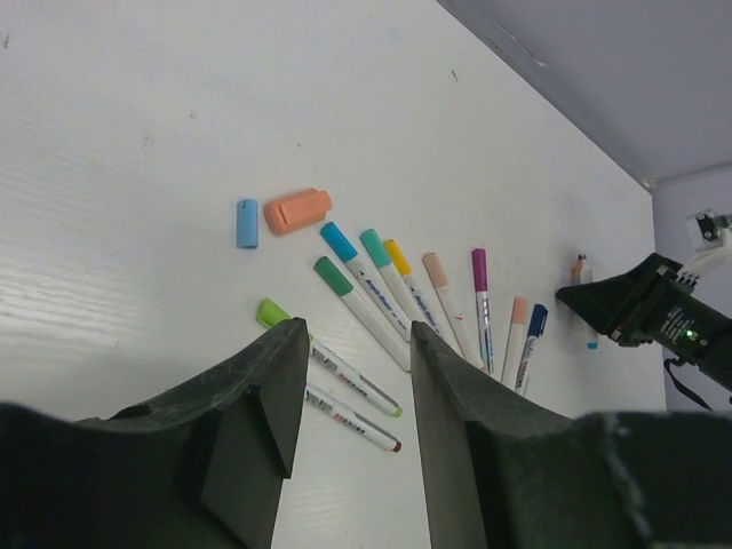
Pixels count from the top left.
[request] Give the 3D distance separating pixel column 636, row 383 and pixel column 657, row 176. In m, please. Format: JSON
[reply] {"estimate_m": 0.415}
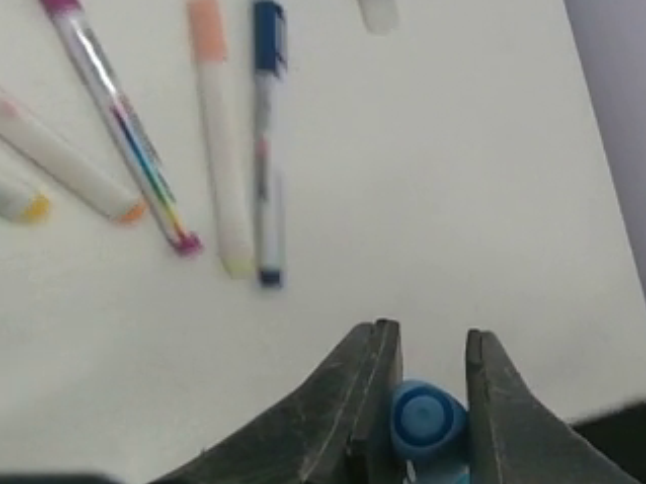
[request] Give the 3D distance separating pixel column 3, row 347 and pixel column 272, row 367. In m, please. Format: JSON
[reply] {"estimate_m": 0.118}
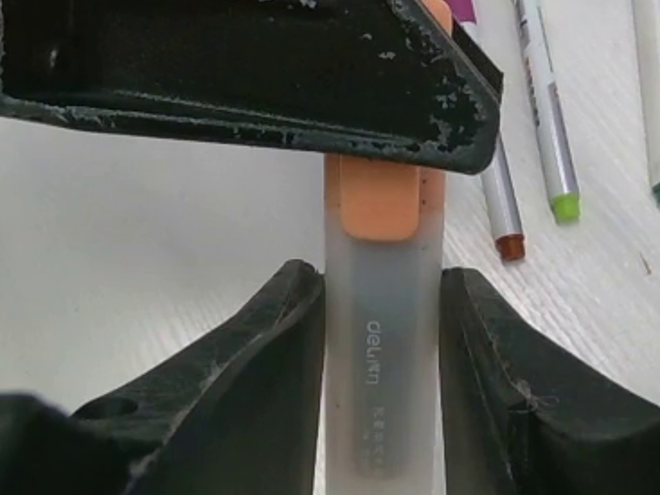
[request] Give the 3D distance separating pixel column 47, row 312 and pixel column 509, row 197. In m, please. Format: JSON
[reply] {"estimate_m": 0.189}
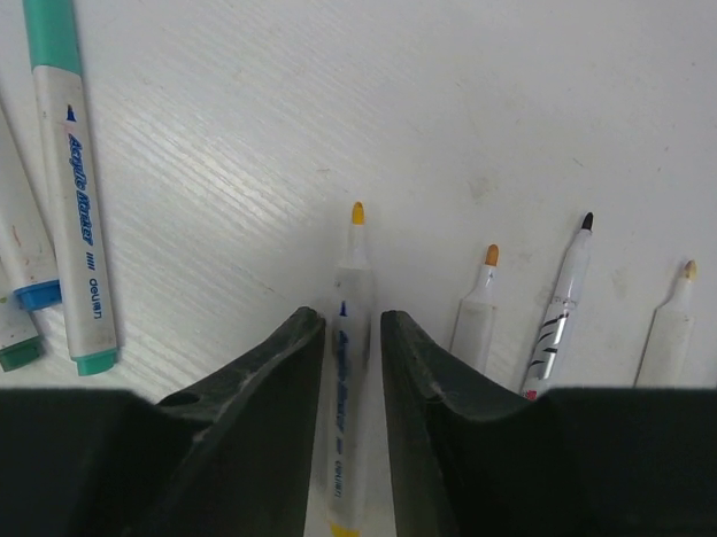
[request] Give the 3D distance separating pixel column 546, row 296 and pixel column 98, row 378. In m, please. Format: JSON
[reply] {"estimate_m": 0.157}
